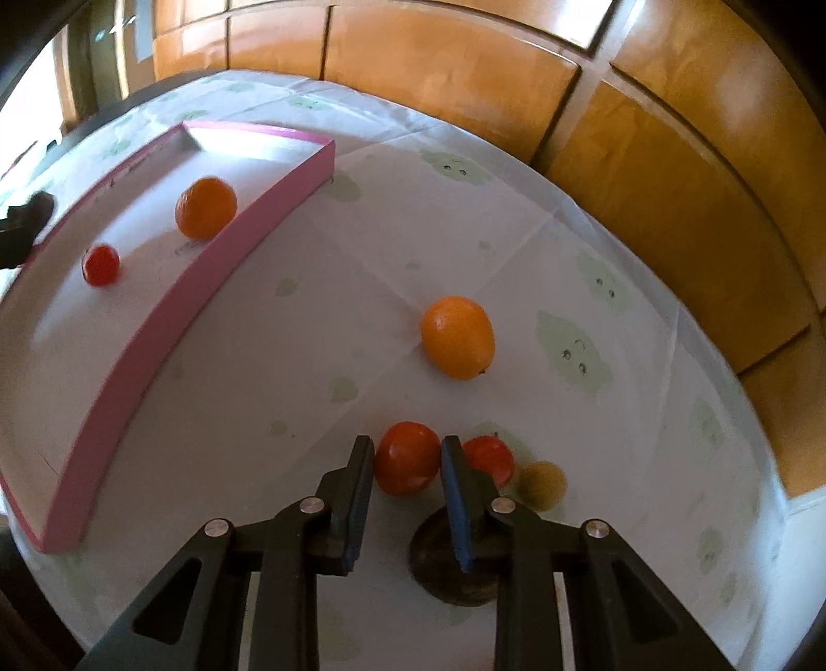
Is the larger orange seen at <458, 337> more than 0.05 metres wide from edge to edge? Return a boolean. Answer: False
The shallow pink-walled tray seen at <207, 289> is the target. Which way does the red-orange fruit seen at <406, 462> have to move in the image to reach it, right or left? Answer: left
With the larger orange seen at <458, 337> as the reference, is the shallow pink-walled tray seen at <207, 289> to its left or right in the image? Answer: left
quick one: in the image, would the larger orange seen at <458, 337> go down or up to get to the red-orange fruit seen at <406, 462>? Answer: down
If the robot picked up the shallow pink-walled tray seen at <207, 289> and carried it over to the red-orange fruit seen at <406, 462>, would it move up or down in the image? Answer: down
